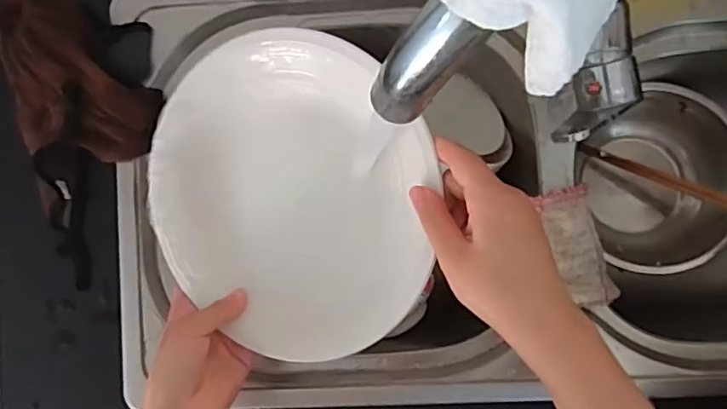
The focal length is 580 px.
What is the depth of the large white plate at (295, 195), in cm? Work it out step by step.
Endpoints: (297, 29), (297, 363)
Actual span ≈ 23.9 cm
Span in the image = 363 - 29 = 334 px
Distance = focal length · actual span / span in the image = 580 · 23.9 / 334 = 41.5 cm
